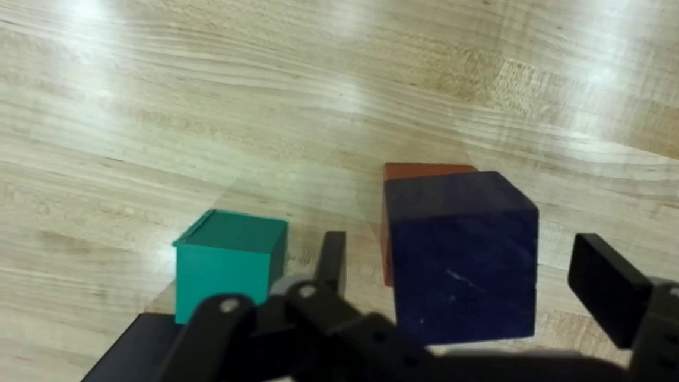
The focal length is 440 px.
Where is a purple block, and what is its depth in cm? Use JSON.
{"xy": [463, 267], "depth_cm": 14.5}
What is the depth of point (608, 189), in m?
0.245
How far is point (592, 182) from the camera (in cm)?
24.3
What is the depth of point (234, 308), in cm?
10.5
